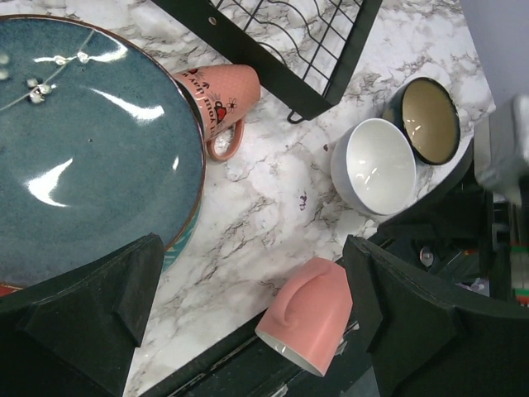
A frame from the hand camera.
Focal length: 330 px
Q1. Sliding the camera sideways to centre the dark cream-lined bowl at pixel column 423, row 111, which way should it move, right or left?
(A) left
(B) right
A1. B

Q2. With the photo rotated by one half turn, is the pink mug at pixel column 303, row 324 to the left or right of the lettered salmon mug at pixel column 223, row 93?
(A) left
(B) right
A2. A

